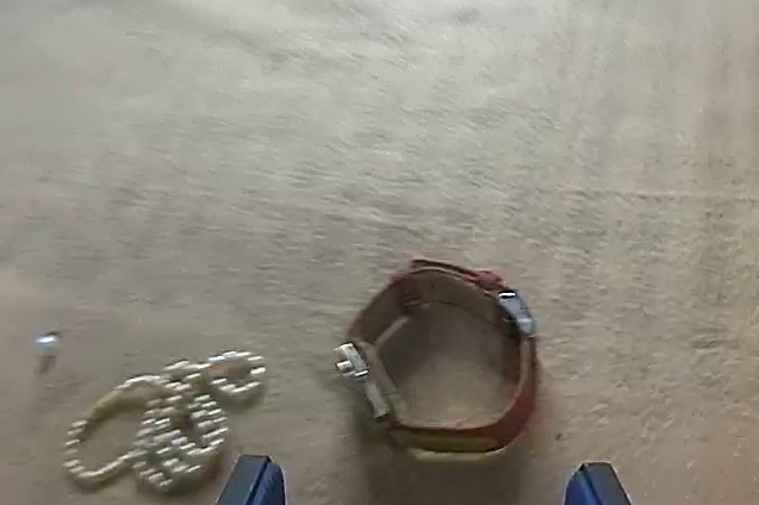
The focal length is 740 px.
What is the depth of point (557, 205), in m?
0.245
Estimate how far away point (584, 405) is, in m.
0.207
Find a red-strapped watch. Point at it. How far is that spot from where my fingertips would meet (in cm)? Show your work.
Where the fingertips would meet: pixel (419, 485), depth ≈ 12.9 cm
Red-strapped watch: pixel (425, 284), depth ≈ 22.8 cm
Forward = object depth - fingertip depth = 22.8 - 12.9 = 9.9 cm
Right of the fingertips ≈ 0.3 cm
Down from the fingertips ≈ -3.6 cm
Distance = √(forward² + right² + down²) = √(9.9² + 0.3² + (-3.6)²) = 10.5 cm
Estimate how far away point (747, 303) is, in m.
0.210
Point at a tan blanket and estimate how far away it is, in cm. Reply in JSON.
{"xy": [181, 100], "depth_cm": 32.5}
